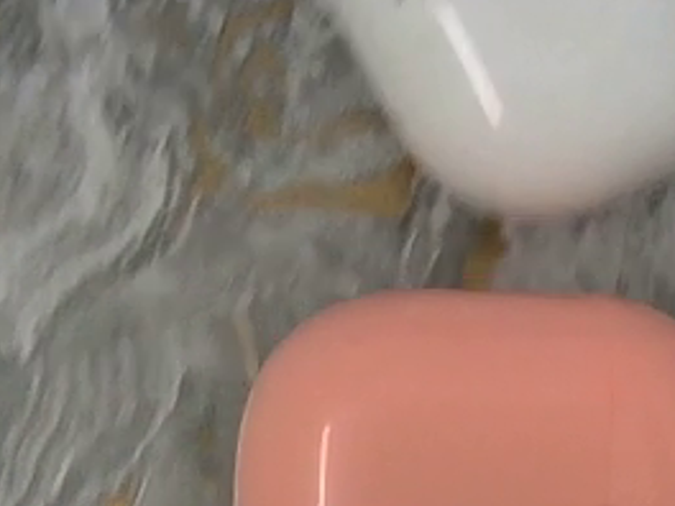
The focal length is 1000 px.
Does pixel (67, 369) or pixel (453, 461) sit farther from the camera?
Pixel (67, 369)
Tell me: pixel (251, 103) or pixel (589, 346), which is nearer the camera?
Pixel (589, 346)
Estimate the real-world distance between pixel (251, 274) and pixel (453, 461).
33 mm
